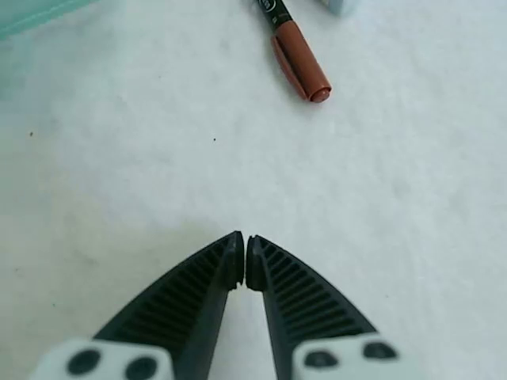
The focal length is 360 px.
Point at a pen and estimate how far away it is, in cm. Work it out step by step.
Position in the image: (295, 55)
Endpoints: (277, 58), (306, 42)
Apparent size = √((306 - 277)² + (58 - 42)²) = 33 px
True size ≈ 1.5 cm
Distance from the camera = focal length · true size / apparent size = 360 · 1.5 / 33 = 16.4 cm
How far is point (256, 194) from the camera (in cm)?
16.0
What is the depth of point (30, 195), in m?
0.159
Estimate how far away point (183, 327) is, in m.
0.085
